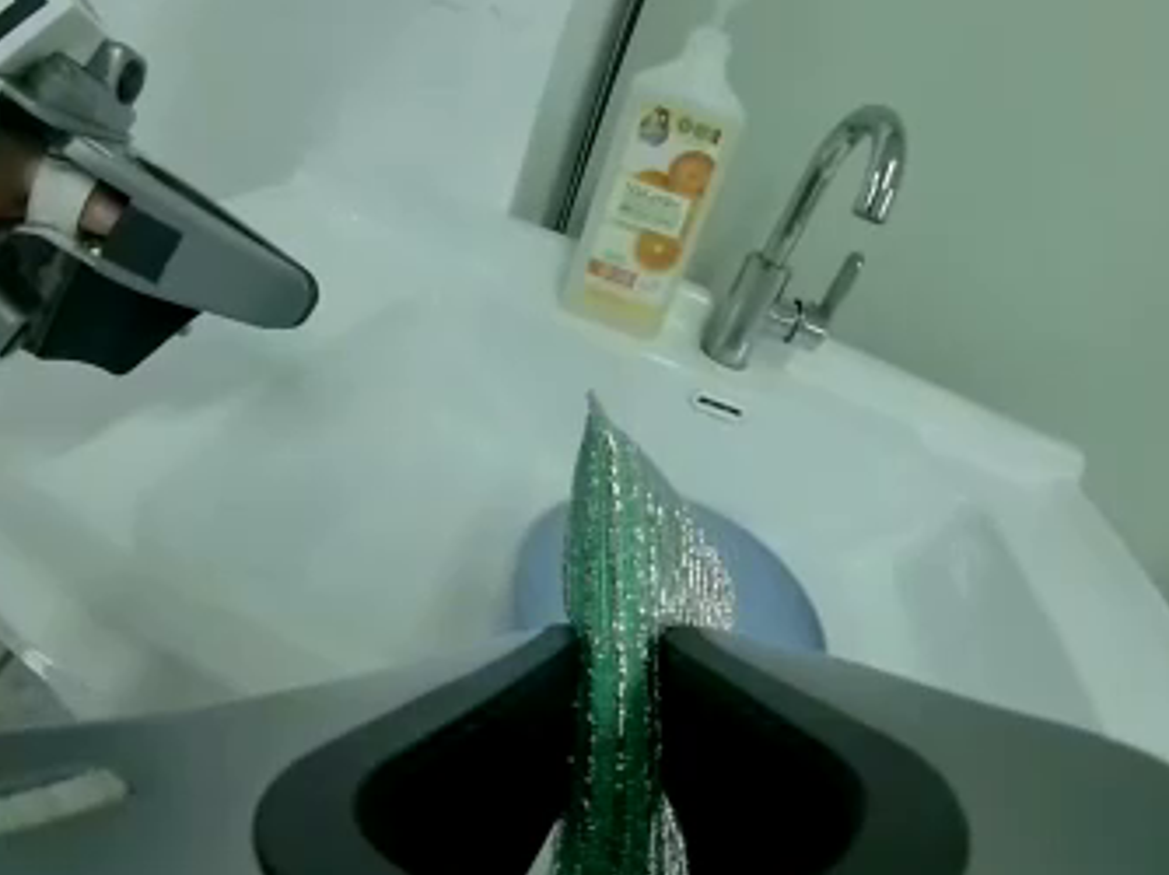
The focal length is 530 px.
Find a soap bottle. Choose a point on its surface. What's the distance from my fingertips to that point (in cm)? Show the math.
Where the fingertips would meet: at (605, 627), depth ≈ 10.7 cm
Soap bottle: at (677, 124), depth ≈ 38.2 cm
Forward = object depth - fingertip depth = 38.2 - 10.7 = 27.5 cm
Right of the fingertips ≈ 3.7 cm
Down from the fingertips ≈ -24.9 cm
Total distance = sqrt(forward^2 + right^2 + down^2) = sqrt(27.5^2 + 3.7^2 + (-24.9)^2) = 37.3 cm
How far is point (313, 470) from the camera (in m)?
0.337
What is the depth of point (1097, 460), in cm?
68.7
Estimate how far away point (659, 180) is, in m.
0.404
